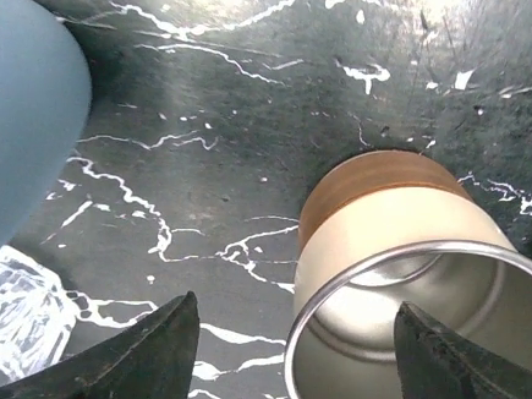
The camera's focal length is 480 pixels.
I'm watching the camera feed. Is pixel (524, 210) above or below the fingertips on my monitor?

above

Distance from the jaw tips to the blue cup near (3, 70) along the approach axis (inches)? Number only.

0.7

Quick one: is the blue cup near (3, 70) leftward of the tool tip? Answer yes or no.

yes

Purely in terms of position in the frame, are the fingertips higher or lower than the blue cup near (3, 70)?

lower

